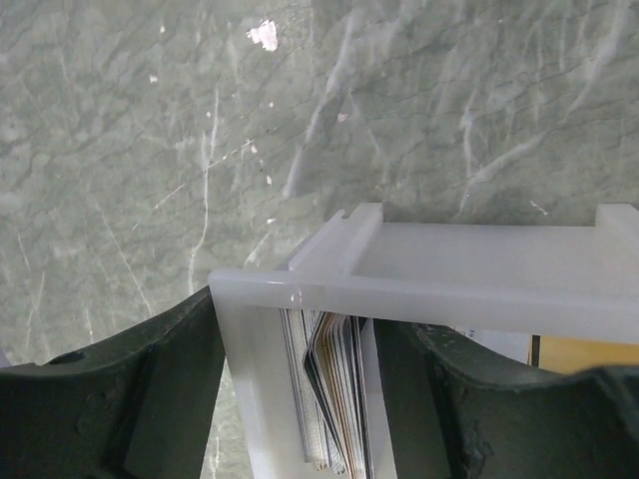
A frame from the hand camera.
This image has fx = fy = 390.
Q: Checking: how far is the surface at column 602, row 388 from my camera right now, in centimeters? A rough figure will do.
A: 3 centimeters
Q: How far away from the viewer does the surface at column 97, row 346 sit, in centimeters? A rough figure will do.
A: 8 centimeters
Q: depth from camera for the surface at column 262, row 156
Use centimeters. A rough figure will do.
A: 19 centimeters
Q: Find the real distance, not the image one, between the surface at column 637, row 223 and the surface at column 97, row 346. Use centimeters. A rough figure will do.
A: 16 centimeters
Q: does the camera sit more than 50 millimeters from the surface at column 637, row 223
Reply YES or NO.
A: YES
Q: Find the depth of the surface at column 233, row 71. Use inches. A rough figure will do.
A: 7 inches
